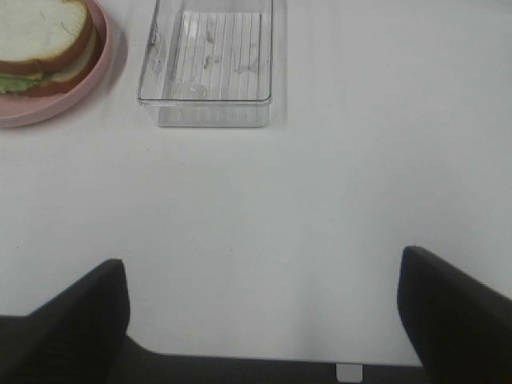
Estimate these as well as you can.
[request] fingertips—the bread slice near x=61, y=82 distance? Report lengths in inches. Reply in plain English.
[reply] Measured at the fingertips, my distance to the bread slice near x=61, y=82 is 15.3 in.
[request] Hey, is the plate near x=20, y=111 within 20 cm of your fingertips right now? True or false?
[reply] False
